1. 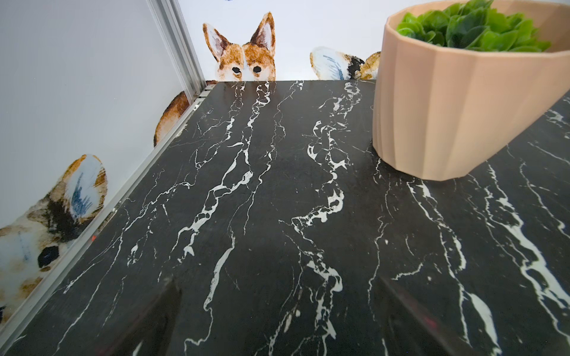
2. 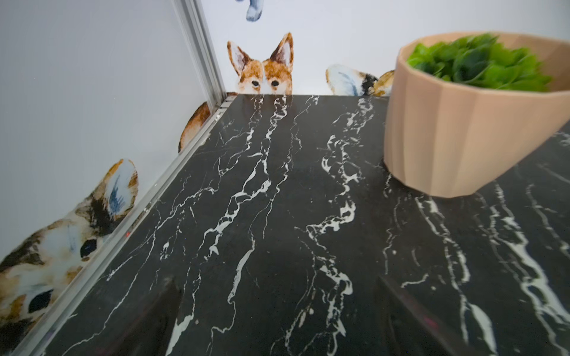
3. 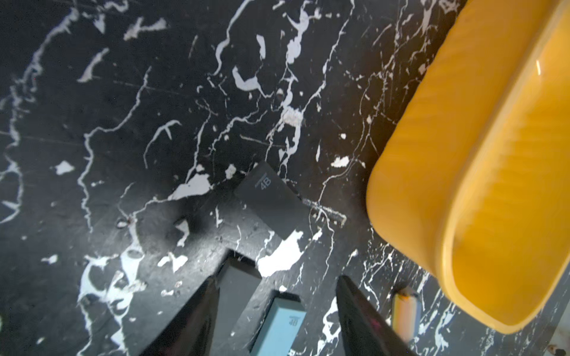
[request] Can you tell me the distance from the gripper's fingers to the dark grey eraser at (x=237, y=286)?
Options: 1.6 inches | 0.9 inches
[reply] 1.6 inches
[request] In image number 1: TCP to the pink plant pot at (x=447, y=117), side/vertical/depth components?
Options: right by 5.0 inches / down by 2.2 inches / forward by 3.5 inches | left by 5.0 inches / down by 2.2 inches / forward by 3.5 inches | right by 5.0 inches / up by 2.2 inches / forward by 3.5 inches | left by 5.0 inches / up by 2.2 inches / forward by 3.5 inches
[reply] right by 5.0 inches / up by 2.2 inches / forward by 3.5 inches
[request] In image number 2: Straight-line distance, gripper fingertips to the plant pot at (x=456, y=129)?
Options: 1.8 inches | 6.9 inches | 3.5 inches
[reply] 6.9 inches
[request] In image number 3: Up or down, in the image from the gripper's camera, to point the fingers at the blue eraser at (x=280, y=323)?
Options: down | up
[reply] down
